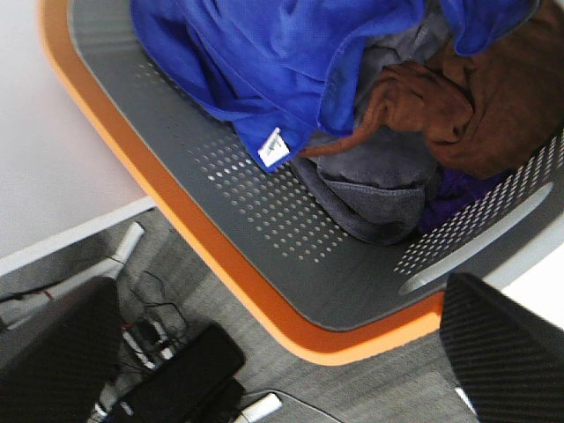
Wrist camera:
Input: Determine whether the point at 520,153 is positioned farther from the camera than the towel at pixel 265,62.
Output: nope
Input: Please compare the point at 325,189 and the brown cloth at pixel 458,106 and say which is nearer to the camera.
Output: the brown cloth at pixel 458,106
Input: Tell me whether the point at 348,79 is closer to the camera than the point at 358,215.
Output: yep
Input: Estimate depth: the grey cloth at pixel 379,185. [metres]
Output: 0.366 metres
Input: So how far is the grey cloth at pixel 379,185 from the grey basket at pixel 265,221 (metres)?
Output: 0.100 metres
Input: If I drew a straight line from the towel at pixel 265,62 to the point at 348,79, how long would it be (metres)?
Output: 0.091 metres
